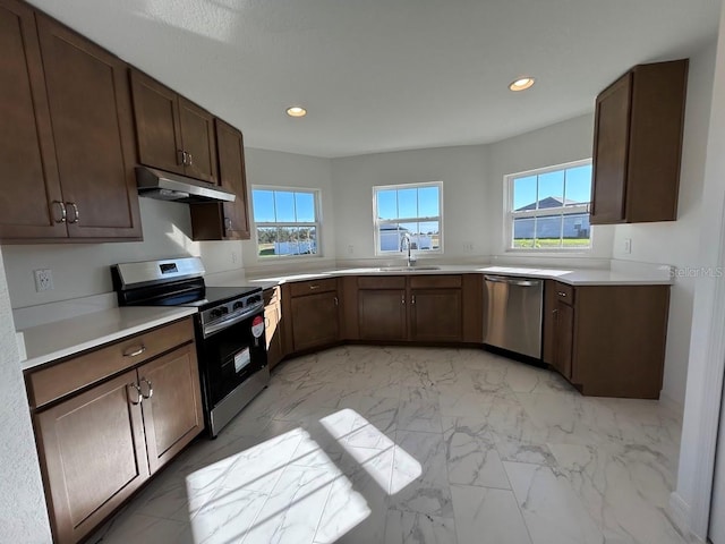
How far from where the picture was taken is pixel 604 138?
93.0 inches

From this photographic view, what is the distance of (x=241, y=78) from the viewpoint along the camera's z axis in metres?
2.01

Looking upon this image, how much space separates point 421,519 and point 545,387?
1.67 metres

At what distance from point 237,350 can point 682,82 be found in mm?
3438

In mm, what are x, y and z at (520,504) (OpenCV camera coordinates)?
(724, 1067, 1438)

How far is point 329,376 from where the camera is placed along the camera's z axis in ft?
9.32

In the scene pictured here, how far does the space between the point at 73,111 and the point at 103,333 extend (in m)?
1.11

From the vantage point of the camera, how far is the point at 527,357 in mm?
2949

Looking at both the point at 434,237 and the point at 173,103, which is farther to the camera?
the point at 434,237

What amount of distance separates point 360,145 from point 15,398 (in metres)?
3.32

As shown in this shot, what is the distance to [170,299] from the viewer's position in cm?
223

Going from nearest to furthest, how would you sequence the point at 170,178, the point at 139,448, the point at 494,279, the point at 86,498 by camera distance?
the point at 86,498, the point at 139,448, the point at 170,178, the point at 494,279

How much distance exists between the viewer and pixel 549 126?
3.09 m

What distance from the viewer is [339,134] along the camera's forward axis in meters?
3.11

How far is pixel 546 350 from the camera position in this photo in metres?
2.72

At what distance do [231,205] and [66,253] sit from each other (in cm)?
124

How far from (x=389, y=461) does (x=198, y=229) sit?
2329 millimetres

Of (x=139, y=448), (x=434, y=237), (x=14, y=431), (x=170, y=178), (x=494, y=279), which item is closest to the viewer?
(x=14, y=431)

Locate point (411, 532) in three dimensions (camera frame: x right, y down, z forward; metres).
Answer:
(0.21, 1.10, 1.33)

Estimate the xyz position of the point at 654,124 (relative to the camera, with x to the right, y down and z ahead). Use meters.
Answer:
(1.92, -0.97, 2.07)

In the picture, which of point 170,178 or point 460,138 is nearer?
point 170,178

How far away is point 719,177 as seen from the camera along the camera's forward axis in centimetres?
112

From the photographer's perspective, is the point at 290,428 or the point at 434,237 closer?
the point at 290,428
